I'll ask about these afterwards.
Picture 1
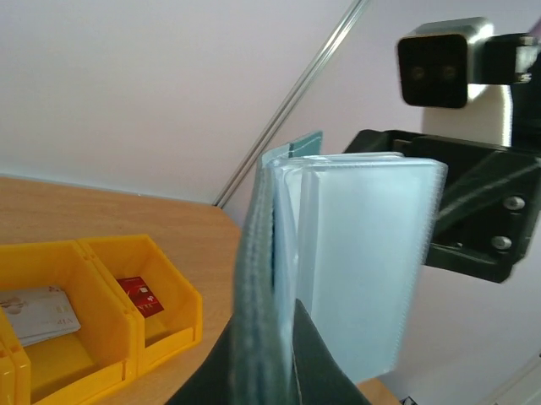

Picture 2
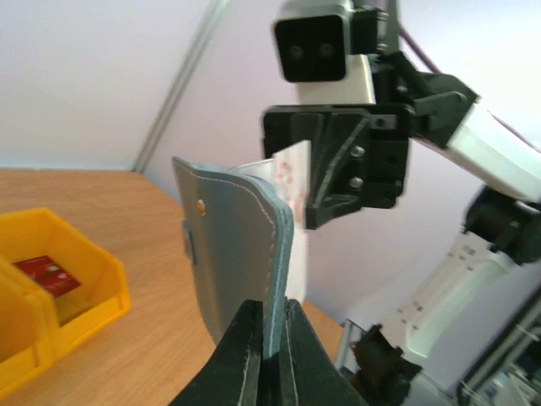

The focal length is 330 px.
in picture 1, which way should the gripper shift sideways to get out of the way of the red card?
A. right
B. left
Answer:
A
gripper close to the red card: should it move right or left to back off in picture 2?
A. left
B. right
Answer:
B
